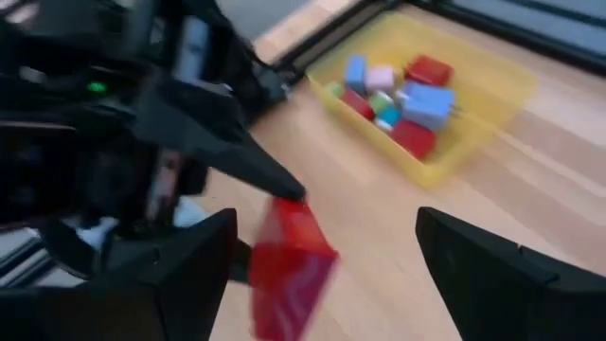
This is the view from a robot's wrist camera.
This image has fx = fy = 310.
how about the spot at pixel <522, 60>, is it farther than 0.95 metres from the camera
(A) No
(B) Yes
(A) No
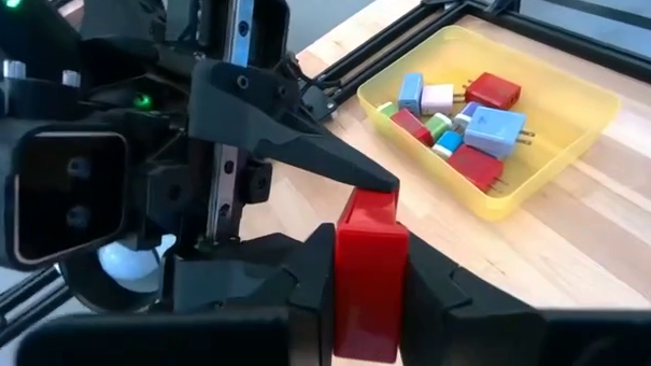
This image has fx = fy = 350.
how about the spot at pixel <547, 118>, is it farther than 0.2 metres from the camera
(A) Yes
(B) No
(A) Yes
